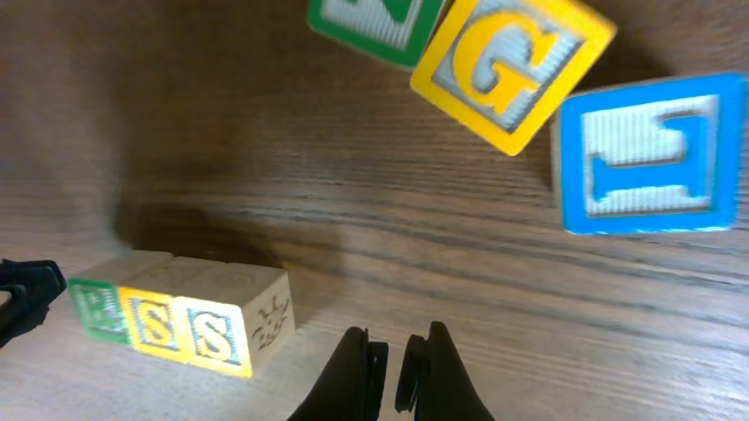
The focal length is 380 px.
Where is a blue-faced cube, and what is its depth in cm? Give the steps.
Location: (648, 135)
Endpoints: (649, 82), (655, 232)
Span in pixels = sqrt((655 - 649)**2 + (232 - 82)**2) = 150 px
Real span ~ 3.1 cm
Distance = focal length * real span / span in pixels = 380 * 3.1 / 150 = 7.9 cm
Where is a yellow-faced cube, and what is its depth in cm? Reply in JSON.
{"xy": [513, 52], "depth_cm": 7.9}
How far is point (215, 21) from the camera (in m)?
0.135
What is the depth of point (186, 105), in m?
0.150
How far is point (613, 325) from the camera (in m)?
0.118
